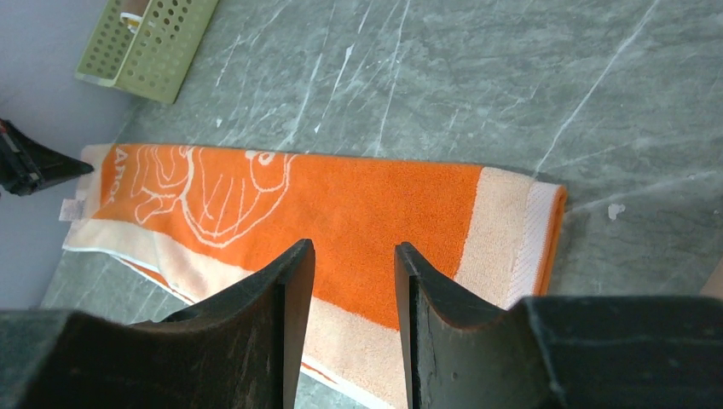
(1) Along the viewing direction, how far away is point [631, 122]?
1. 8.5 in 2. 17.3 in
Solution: 1. 8.5 in
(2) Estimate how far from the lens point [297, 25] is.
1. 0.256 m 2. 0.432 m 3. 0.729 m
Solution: 2. 0.432 m
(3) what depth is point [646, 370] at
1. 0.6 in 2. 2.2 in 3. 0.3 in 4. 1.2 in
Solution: 4. 1.2 in
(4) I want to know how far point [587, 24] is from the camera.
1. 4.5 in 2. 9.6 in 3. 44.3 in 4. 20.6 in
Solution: 2. 9.6 in
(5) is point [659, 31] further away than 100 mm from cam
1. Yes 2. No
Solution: 1. Yes
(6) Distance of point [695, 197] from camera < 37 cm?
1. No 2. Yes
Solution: 2. Yes
